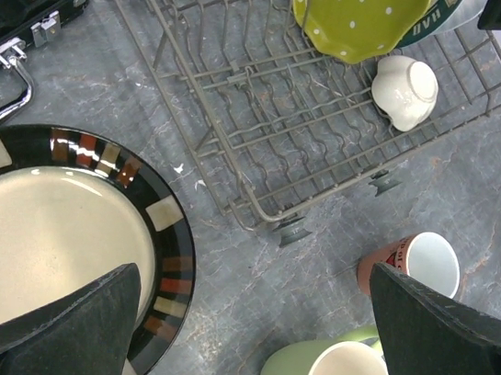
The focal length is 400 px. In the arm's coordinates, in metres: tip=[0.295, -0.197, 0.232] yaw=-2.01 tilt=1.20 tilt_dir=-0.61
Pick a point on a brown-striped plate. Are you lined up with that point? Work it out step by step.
Brown-striped plate: at (19, 147)
Spot straight below the gripper: (160, 308)
Offset right in the image ~ -0.118 m
Offset up in the image ~ 0.120 m
Image right, in the arm's axes = (cos(yaw), sin(yaw)) = (cos(-2.01), sin(-2.01)) = (-0.425, -0.905)
Image up, in the arm's axes = (-sin(yaw), cos(yaw)) = (0.905, -0.425)
Move = offset right * image right + offset up * image up = -0.118 * (-0.425, -0.905) + 0.120 * (0.905, -0.425) = (0.159, 0.056) m
New position = tip + move = (0.295, -0.197) + (0.159, 0.056) = (0.454, -0.141) m
Length of the move = sqrt(0.159**2 + 0.056**2) = 0.169 m
Lined up (within 0.02 m)? 0.169 >= 0.02, so no
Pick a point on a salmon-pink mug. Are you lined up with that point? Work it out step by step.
Salmon-pink mug: at (420, 255)
Spot straight below the gripper: (160, 308)
Offset right in the image ~ 0.247 m
Offset up in the image ~ 0.055 m
Image right, in the arm's axes = (cos(yaw), sin(yaw)) = (cos(-2.01), sin(-2.01)) = (-0.425, -0.905)
Image up, in the arm's axes = (-sin(yaw), cos(yaw)) = (0.905, -0.425)
Move = offset right * image right + offset up * image up = 0.247 * (-0.425, -0.905) + 0.055 * (0.905, -0.425) = (-0.055, -0.247) m
New position = tip + move = (0.295, -0.197) + (-0.055, -0.247) = (0.240, -0.444) m
Length of the move = sqrt((-0.055)**2 + (-0.247)**2) = 0.253 m
Lined up (within 0.02 m)? 0.253 >= 0.02, so no
